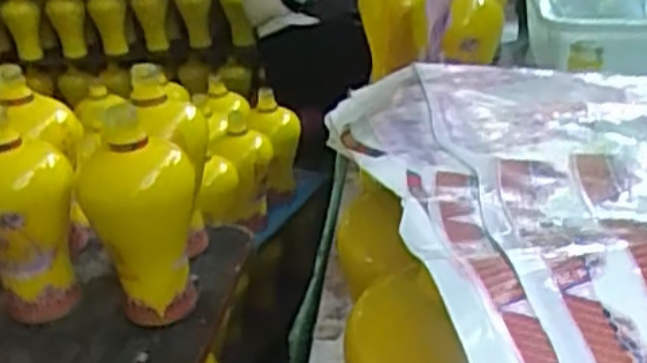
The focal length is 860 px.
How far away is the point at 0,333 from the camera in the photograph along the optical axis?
861mm

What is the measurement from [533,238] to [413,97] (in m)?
0.202

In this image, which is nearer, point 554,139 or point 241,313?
point 554,139

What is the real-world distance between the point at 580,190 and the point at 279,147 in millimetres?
1046

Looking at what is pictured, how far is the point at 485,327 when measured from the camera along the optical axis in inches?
12.48

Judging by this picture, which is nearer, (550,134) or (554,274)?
(554,274)

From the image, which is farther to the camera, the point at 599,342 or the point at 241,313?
the point at 241,313

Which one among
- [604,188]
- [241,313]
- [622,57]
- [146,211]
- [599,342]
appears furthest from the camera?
[241,313]

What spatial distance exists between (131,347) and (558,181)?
0.513 meters

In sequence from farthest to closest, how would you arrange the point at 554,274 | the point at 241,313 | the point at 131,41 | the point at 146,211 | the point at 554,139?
the point at 131,41 → the point at 241,313 → the point at 146,211 → the point at 554,139 → the point at 554,274

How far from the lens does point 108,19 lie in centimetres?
185.9

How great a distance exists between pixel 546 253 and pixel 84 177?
540mm

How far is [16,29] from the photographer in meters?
2.133

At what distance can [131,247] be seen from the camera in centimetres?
80.6

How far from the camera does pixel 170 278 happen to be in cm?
82.8

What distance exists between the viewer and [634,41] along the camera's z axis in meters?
0.878

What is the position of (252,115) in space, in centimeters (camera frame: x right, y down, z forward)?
(-11.3, -10.5, 140.2)

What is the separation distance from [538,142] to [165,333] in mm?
463

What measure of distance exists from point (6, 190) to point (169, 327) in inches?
7.54

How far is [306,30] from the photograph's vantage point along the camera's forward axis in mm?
1389

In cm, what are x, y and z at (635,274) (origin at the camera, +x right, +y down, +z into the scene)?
(13.0, 3.9, 35.0)

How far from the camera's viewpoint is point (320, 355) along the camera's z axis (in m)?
0.671

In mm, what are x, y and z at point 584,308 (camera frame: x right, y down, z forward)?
(103, 50, 330)
